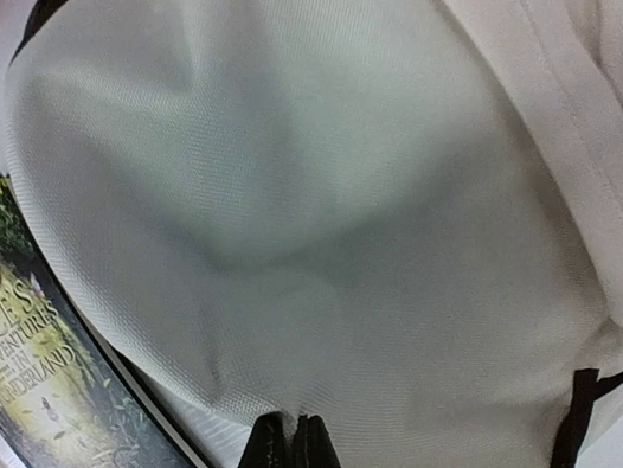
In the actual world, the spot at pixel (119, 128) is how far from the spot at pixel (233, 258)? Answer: around 0.053 m
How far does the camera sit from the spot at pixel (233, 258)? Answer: around 0.126 m
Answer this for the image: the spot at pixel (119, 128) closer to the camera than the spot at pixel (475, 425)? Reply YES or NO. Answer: YES
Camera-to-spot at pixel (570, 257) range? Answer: around 0.137 m
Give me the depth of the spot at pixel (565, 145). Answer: around 0.114 m
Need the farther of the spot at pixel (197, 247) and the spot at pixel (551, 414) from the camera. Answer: the spot at pixel (551, 414)
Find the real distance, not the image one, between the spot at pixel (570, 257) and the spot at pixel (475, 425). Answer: around 0.076 m
